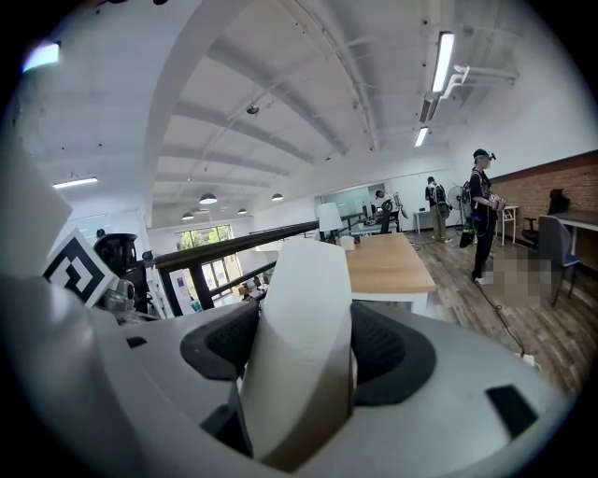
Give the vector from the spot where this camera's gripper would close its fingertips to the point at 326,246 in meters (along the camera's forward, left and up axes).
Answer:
(0.007, -0.027, 0.044)

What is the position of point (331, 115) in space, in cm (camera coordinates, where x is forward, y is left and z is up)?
(302.7, -77.9, 320.5)

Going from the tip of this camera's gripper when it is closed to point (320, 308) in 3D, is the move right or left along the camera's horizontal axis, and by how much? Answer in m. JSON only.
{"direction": "right", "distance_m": 0.019}

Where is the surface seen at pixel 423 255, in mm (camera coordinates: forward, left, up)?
(2297, -2442, -390)

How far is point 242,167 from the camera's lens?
15.834 feet

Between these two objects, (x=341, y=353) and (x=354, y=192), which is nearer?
(x=341, y=353)

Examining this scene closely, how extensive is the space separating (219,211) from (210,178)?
2025mm

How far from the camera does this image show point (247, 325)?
0.241ft

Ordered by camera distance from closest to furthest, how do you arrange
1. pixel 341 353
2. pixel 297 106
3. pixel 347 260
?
pixel 341 353
pixel 347 260
pixel 297 106

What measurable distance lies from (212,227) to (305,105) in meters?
6.157

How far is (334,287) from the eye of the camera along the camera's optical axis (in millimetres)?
96

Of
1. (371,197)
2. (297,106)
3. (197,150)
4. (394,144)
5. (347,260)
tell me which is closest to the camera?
(347,260)

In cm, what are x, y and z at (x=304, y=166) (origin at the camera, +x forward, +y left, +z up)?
(608.9, -10.7, 318.6)

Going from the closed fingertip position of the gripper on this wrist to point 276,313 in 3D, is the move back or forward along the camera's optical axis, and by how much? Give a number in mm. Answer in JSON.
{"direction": "back", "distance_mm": 25}

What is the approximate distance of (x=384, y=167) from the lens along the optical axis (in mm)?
4577

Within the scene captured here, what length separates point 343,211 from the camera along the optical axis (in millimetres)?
5965

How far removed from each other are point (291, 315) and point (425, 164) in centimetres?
621.2

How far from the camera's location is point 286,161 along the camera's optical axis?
17.947ft

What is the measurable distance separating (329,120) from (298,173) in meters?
3.098

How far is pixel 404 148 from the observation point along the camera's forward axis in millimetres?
3978

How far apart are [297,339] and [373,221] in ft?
9.552

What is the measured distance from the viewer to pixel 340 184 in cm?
558.9

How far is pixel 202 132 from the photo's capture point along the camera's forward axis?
2.573 metres

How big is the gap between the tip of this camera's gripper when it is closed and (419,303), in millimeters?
592

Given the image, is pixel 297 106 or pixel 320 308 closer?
pixel 320 308

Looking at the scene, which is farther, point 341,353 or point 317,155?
point 317,155

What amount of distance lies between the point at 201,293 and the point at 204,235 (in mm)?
6681
